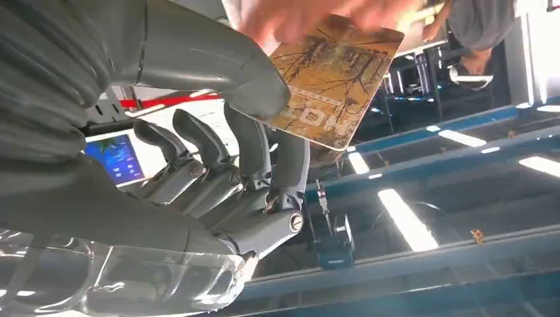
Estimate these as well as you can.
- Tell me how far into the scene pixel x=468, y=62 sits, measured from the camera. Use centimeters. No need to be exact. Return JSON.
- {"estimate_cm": 182}
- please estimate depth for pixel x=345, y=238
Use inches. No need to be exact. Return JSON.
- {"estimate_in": 84}
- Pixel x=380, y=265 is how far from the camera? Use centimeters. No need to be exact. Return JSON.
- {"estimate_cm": 224}
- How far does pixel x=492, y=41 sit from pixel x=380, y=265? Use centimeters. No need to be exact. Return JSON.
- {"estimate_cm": 171}
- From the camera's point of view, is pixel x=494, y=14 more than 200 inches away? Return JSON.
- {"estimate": false}
